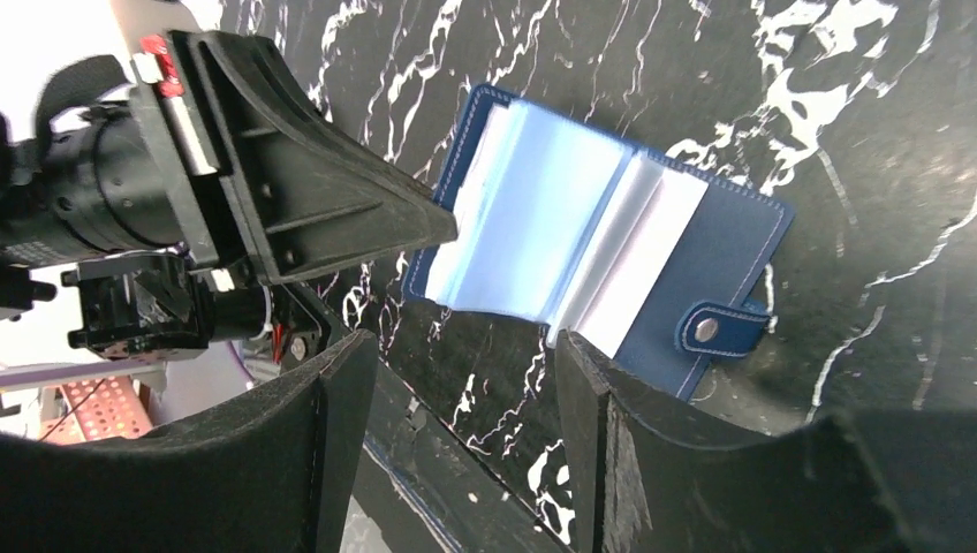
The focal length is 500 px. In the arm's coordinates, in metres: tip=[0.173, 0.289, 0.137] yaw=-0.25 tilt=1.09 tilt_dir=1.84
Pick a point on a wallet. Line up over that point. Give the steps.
Wallet: at (615, 244)
Where the gripper would land: (637, 319)
Offset right in the image ~ -0.008 m
Offset up in the image ~ 0.035 m
Image right, in the arm's axes = (cos(yaw), sin(yaw)) = (cos(-0.25), sin(-0.25)) = (0.969, -0.247)
Image up, in the arm's axes = (-sin(yaw), cos(yaw)) = (0.247, 0.969)
Move = offset right * image right + offset up * image up = -0.008 * (0.969, -0.247) + 0.035 * (0.247, 0.969) = (0.001, 0.036) m
Goal = tip + move = (0.173, 0.289) + (0.001, 0.036) = (0.174, 0.325) m
Length of the move = sqrt(0.001**2 + 0.036**2) = 0.036 m
Lined up before the move (within 0.02 m)? 0.036 >= 0.02, so no
